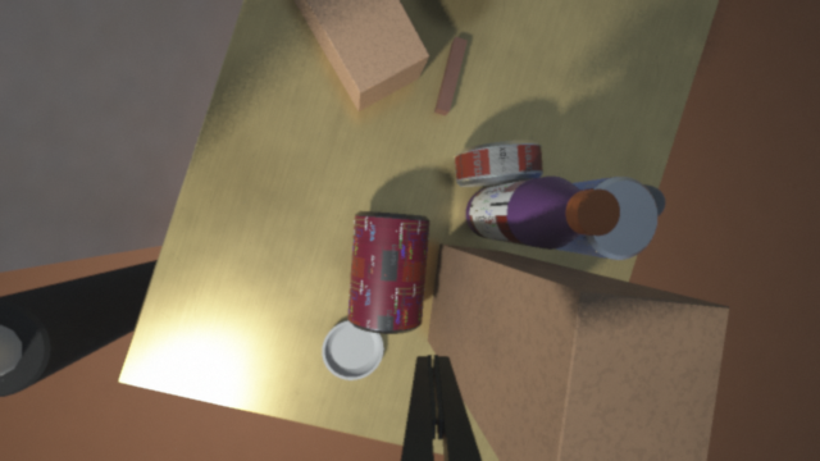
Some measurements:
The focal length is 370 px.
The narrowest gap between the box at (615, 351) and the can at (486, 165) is 6.2 centimeters.
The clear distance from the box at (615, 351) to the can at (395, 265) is 1.8 centimeters.
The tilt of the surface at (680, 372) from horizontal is 0 deg.
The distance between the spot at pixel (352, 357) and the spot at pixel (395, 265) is 13.6 centimeters.
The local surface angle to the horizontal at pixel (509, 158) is 9 deg.
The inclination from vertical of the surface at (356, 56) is 90 deg.
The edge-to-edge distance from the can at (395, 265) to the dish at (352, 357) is 0.7 centimeters.
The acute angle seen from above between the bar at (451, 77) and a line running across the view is 76 deg.
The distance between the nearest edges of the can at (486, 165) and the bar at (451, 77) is 4.6 centimeters.
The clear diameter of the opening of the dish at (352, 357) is 5.9 centimeters.
